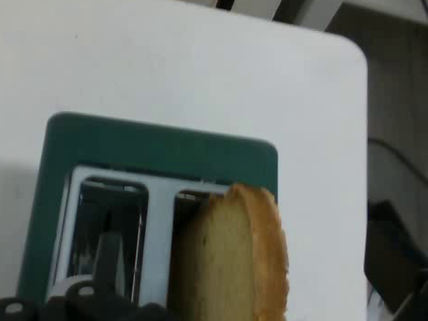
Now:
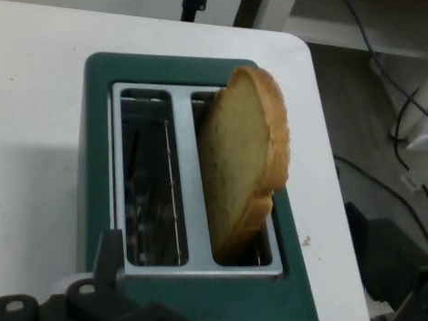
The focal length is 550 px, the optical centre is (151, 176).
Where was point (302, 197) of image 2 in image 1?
[319, 268]
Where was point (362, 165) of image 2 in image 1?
[411, 156]
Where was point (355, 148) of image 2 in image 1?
[407, 135]
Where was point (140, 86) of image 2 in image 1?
[111, 174]
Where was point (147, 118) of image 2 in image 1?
[120, 203]
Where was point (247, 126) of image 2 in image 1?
[235, 280]
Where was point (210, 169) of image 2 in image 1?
[189, 287]
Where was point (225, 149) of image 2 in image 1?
[208, 281]
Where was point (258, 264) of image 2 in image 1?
out of view
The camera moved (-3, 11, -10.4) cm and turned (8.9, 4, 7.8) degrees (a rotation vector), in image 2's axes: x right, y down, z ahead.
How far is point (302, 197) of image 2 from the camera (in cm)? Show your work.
Match in image 1: (319, 268)
Lens distortion: small
With the camera's turn undone = (319, 268) rotated by (-8.9, -4, -7.8) degrees = (300, 334)
Disparity in y = 334 - 197 = 137 px
Pixels from centre = 334 - 176 = 158 px
Depth = (focal length · move down - pixels from centre · move ahead) / disparity = (550 · 11 - 158 · (-10.4)) / 137 = (6050 - (-1643.2)) / 137 = 7693.2 / 137 = 56.2 cm
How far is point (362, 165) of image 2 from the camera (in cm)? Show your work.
Match in image 1: (411, 156)
Lens distortion: small
With the camera's turn undone = (411, 156) rotated by (-8.9, -4, -7.8) degrees = (367, 209)
Disparity in y = 209 - 165 = 44 px
Pixels from centre = 209 - 176 = 33 px
Depth = (focal length · move down - pixels from centre · move ahead) / disparity = (550 · 11 - 33 · (-10.4)) / 44 = (6050 - (-343.2)) / 44 = 6393.2 / 44 = 145.3 cm
